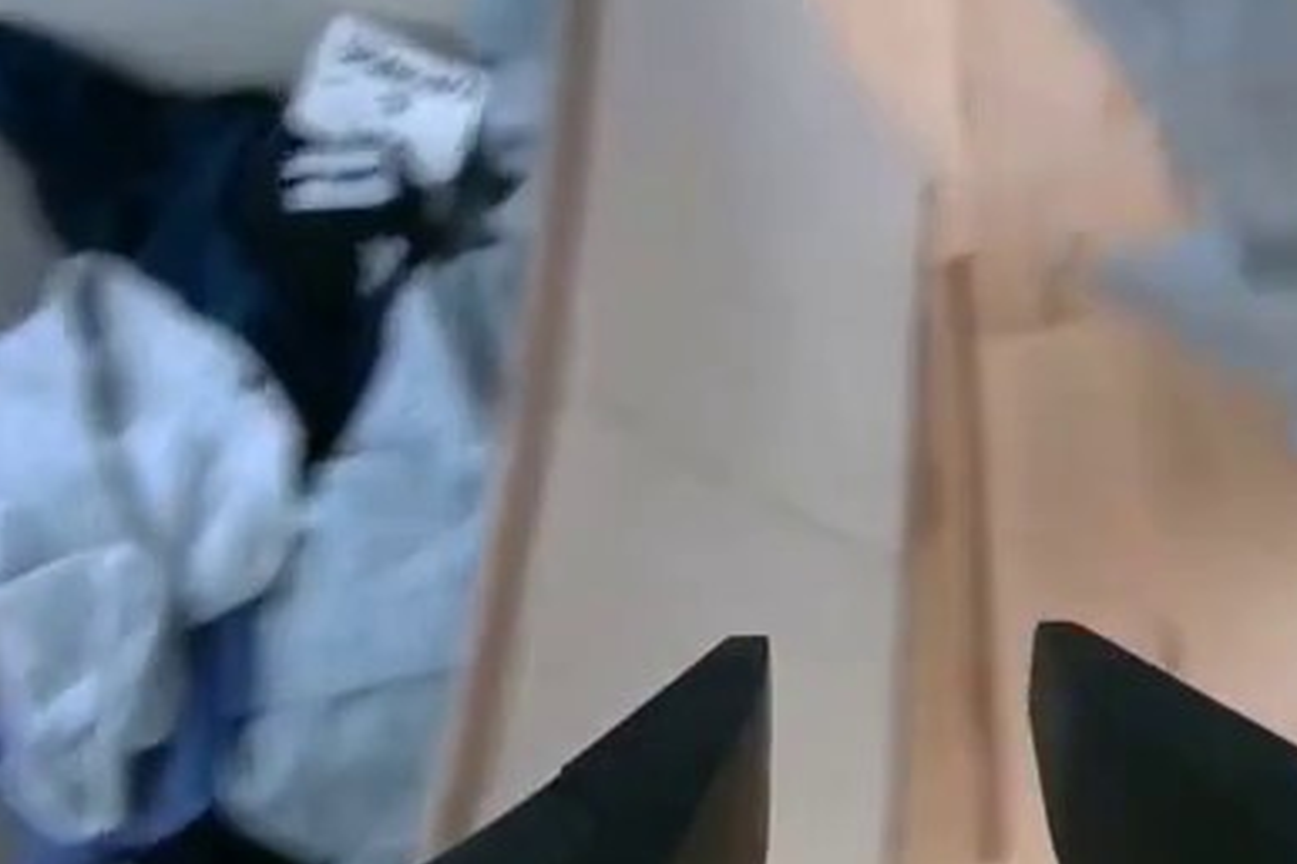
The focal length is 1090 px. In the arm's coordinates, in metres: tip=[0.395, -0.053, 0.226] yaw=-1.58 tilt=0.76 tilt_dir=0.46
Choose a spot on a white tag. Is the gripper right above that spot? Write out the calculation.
White tag: at (388, 89)
Where the gripper would land: (1172, 794)
Offset right in the picture ≈ -0.177 m
Offset up in the picture ≈ 0.190 m
Picture right, in the arm's axes = (cos(yaw), sin(yaw)) = (cos(-1.58), sin(-1.58)) = (-0.009, -1.000)
Picture up, in the arm's axes = (-sin(yaw), cos(yaw)) = (1.000, -0.009)
Move = offset right × picture right + offset up × picture up = -0.177 × (-0.009, -1.000) + 0.190 × (1.000, -0.009) = (0.192, 0.175) m
New position = tip + move = (0.395, -0.053) + (0.192, 0.175) = (0.587, 0.122) m
Length of the move = √(0.192² + 0.175²) = 0.260 m
Lined up (within 0.02 m)? 0.260 ≥ 0.02, so no
